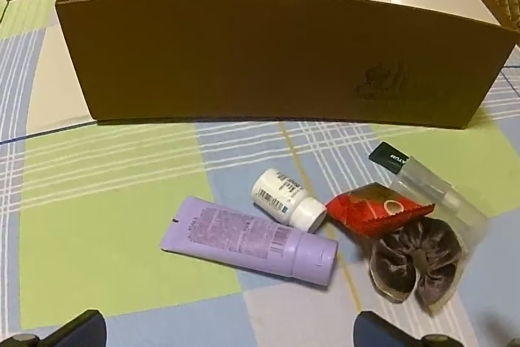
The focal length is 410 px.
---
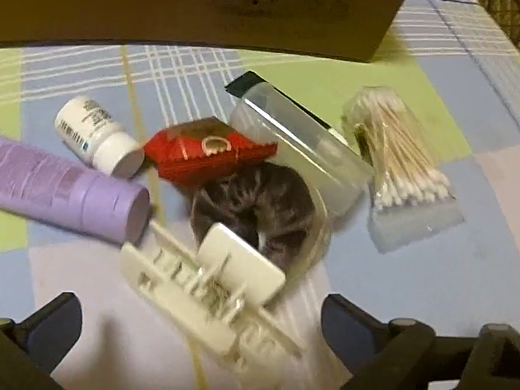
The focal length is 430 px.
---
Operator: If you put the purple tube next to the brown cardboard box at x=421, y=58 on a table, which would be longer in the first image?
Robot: brown cardboard box
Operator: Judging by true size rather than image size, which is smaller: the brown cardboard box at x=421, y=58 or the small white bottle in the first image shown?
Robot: small white bottle
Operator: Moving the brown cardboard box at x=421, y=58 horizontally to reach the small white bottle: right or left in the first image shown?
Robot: left
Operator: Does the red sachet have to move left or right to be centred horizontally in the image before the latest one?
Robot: left
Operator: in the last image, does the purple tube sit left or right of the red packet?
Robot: left
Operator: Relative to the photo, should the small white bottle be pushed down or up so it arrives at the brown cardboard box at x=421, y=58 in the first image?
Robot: up
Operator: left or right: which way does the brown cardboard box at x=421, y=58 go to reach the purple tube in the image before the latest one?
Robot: left
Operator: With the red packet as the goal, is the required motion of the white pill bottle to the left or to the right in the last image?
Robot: right
